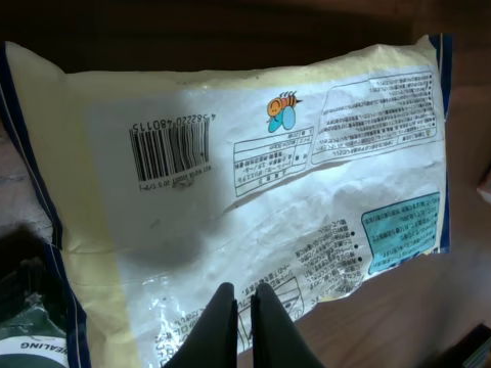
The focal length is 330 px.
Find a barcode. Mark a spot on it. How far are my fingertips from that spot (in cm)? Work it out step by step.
Where the fingertips would meet: at (238, 302), depth ≈ 9.5 cm
Barcode: at (170, 149), depth ≈ 10.0 cm
Ahead = object depth - fingertip depth = 10.0 - 9.5 = 0.5 cm
Right of the fingertips ≈ -2.1 cm
Down from the fingertips ≈ -4.4 cm
Straight-line distance = sqrt(ahead^2 + right^2 + down^2) = sqrt(0.5^2 + (-2.1)^2 + (-4.4)^2) = 4.9 cm
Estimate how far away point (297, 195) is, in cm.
13.8
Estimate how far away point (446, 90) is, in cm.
18.4
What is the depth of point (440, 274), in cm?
36.4
